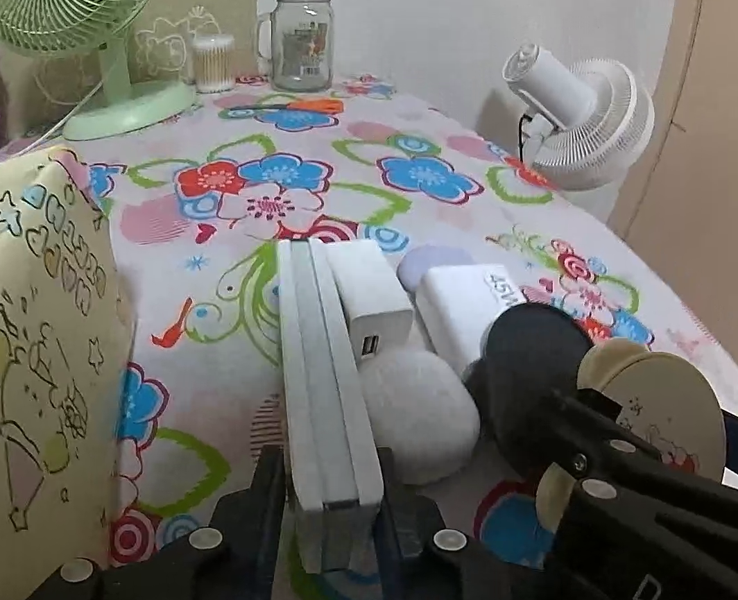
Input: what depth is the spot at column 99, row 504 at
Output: roughly 4.1in
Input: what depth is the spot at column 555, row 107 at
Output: roughly 25.1in
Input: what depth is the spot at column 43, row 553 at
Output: roughly 2.5in
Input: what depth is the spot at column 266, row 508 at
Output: roughly 3.3in
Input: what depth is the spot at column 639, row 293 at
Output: roughly 10.0in
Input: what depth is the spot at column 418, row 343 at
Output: roughly 7.5in
